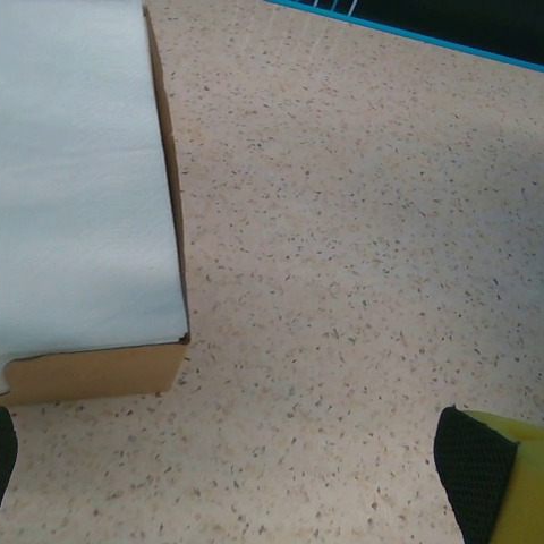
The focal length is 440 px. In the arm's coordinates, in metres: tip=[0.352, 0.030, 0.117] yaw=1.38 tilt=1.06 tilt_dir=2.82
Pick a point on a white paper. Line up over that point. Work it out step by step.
White paper: pixel (16, 237)
Spot straight below the gripper: (166, 490)
Error right in the picture ≈ -0.067 m
Error up in the picture ≈ 0.074 m
Picture right, in the arm's axes = (cos(yaw), sin(yaw)) = (cos(1.38), sin(1.38)) = (0.190, 0.982)
Picture up, in the arm's axes = (-sin(yaw), cos(yaw)) = (-0.982, 0.190)
Move = error right × picture right + error up × picture up = -0.067 × (0.190, 0.982) + 0.074 × (-0.982, 0.190) = (-0.085, -0.052) m
Goal = tip + move = (0.352, 0.030) + (-0.085, -0.052) = (0.267, -0.022) m
Distance to move = √((-0.085)² + (-0.052)²) = 0.100 m
Lined up already (within 0.02 m)? 0.100 ≥ 0.02, so no
